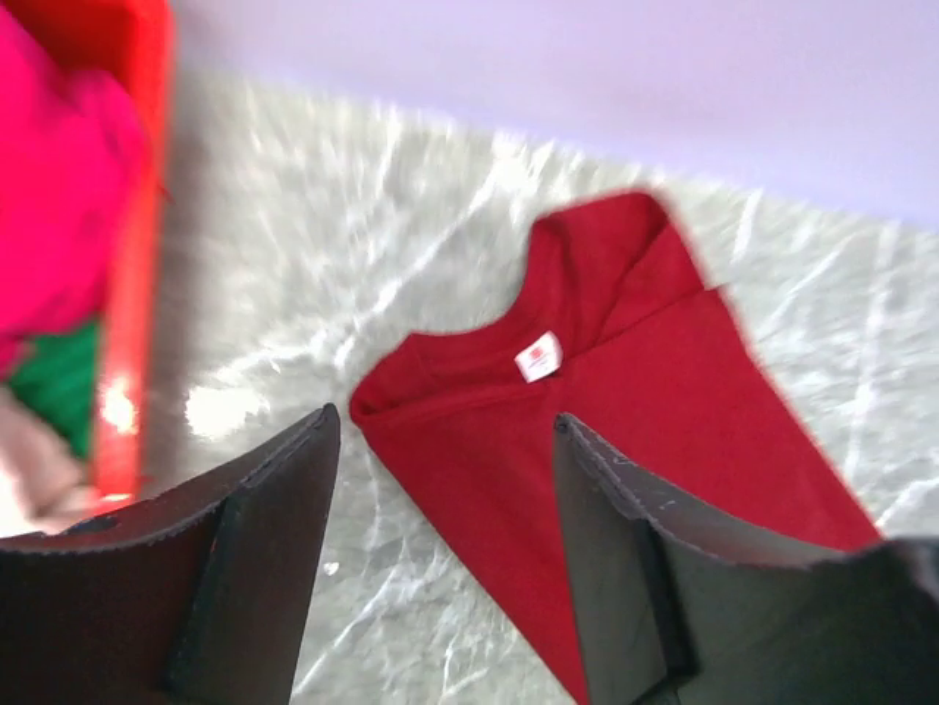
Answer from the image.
**Question:** what's the x/y/z offset of the white label from the fingertips in millimeters? camera axes: x right, y down, z forward
**Answer:** (50, -16, 207)

